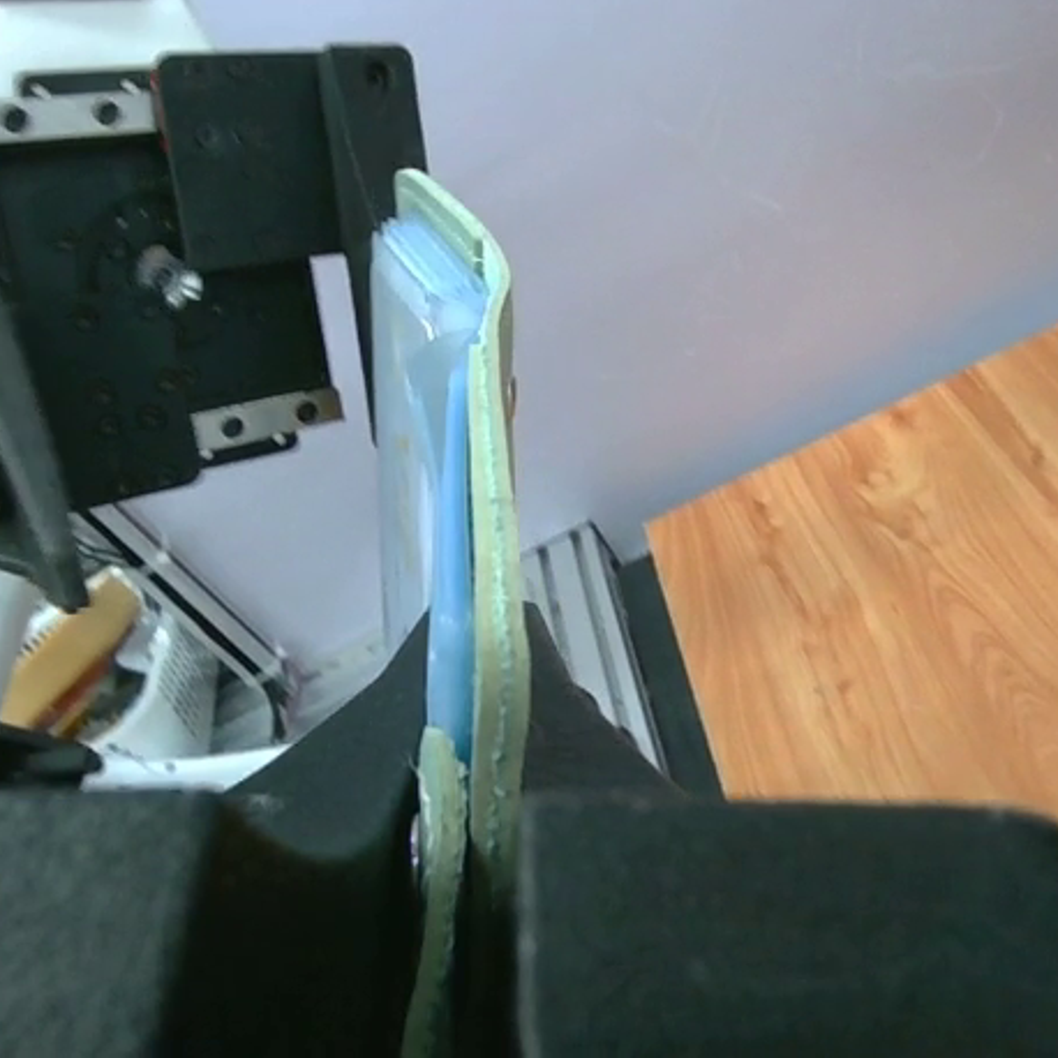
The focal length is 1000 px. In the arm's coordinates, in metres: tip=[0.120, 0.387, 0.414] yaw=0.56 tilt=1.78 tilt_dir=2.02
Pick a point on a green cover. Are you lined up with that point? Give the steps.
Green cover: at (488, 412)
Spot straight below the gripper: below the picture
Gap right in the picture ≈ 0.023 m
Gap up in the picture ≈ -0.016 m (measured in the arm's xy plane; from this camera angle, the point appears above the landing spot)
Picture right, in the arm's axes = (cos(yaw), sin(yaw)) = (cos(0.56), sin(0.56)) = (0.847, 0.531)
Picture up, in the arm's axes = (-sin(yaw), cos(yaw)) = (-0.531, 0.847)
Move = gap right · picture right + gap up · picture up = 0.023 · (0.847, 0.531) + (-0.016) · (-0.531, 0.847) = (0.028, -0.001) m
Target = tip + move = (0.120, 0.387) + (0.028, -0.001) = (0.148, 0.386) m
Length of the move = √(0.028² + (-0.001)²) = 0.028 m
Lined up (within 0.02 m)? 0.028 ≥ 0.02, so no
